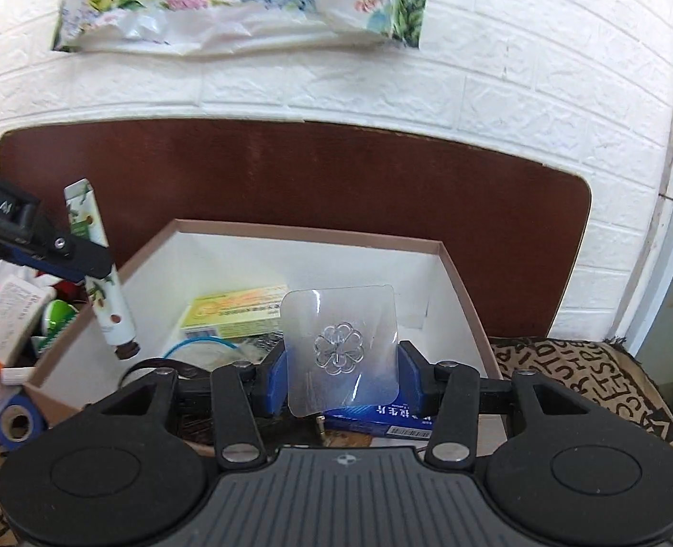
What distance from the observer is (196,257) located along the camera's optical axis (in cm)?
39.4

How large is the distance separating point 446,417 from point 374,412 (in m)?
0.228

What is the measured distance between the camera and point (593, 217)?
1.391 feet

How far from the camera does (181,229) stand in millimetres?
375

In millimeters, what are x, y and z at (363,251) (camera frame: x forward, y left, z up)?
(382, -29, 23)

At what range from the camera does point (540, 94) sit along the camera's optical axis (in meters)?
0.353

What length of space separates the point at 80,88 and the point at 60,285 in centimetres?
26.0

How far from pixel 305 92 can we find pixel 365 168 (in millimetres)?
111

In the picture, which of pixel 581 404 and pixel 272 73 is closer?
pixel 581 404

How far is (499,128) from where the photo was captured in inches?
14.74

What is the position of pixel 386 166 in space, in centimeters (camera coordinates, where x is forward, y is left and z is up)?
(36.0, -5.2, 11.2)

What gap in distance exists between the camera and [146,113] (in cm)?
35.6

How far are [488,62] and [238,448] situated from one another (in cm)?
44.2

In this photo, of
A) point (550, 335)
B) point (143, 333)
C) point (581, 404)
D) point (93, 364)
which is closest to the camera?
point (581, 404)

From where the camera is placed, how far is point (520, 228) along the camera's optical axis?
382 millimetres

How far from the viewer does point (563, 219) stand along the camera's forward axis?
0.375m

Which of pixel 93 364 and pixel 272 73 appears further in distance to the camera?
pixel 272 73
